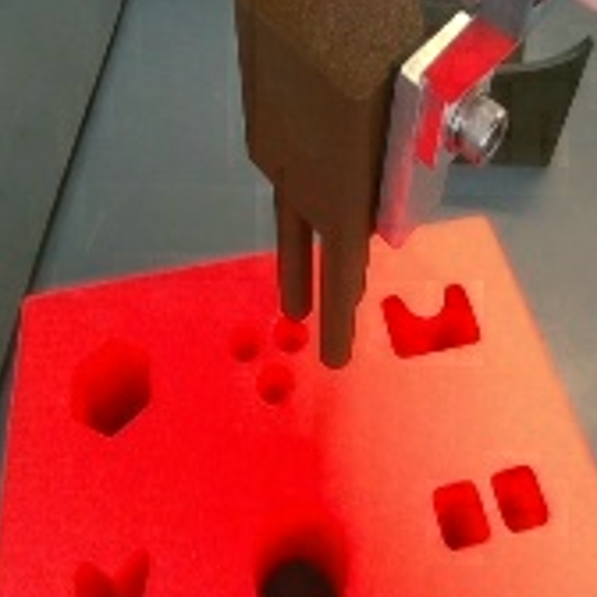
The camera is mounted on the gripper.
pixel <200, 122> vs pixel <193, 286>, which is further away pixel <200, 122>
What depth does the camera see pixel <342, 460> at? 222 millimetres
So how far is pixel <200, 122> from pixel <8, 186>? 130 millimetres
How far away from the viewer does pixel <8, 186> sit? 319 millimetres
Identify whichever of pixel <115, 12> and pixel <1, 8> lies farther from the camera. pixel <115, 12>
